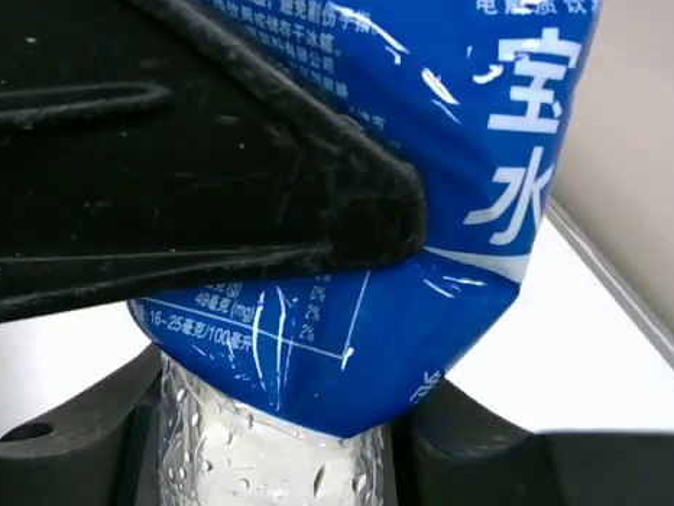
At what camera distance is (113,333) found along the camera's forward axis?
0.559 m

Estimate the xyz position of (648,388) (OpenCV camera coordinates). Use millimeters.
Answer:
(320, 139, 603)

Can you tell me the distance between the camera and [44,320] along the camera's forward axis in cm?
56.0

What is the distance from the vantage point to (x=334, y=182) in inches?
2.67

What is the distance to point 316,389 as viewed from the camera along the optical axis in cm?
7.5

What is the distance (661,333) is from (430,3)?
0.695m

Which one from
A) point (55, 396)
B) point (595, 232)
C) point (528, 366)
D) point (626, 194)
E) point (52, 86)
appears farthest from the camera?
point (595, 232)

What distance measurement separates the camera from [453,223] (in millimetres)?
74

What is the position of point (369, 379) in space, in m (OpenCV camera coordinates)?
(0.004, 0.017, 0.075)

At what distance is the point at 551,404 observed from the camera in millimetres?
574

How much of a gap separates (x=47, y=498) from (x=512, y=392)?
59.2 cm

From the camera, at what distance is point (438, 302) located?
0.243 feet

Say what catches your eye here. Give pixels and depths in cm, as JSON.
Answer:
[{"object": "label", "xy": [447, 112], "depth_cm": 6.9}]

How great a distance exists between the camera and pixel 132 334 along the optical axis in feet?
1.839

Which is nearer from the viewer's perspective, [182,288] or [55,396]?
[182,288]

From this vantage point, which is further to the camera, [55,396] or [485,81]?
[55,396]

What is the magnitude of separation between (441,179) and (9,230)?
0.177 ft
